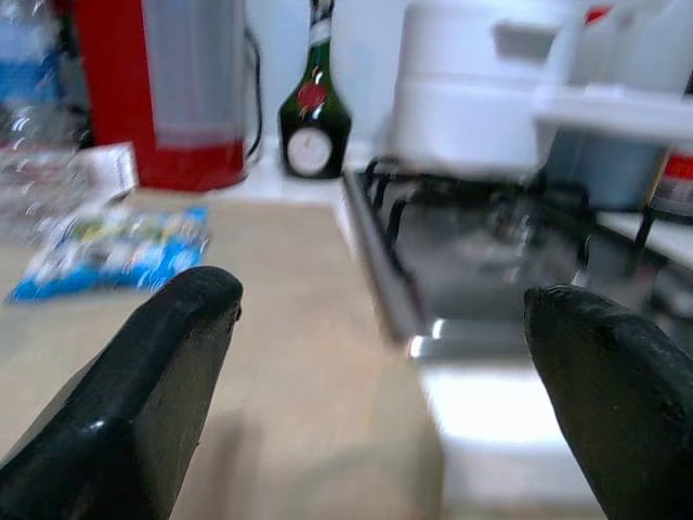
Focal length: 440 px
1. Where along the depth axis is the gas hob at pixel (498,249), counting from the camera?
35.4 cm or so.
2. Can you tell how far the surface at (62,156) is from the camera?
I'd say 31.8 cm.
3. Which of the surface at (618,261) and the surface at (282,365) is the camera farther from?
I'd go with the surface at (618,261).
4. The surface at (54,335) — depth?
Looks like 21.8 cm.
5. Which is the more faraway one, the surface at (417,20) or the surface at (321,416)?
Farther: the surface at (417,20)
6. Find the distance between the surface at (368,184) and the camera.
About 55.0 cm.
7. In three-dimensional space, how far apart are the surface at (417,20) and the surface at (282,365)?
They're about 40.7 cm apart.
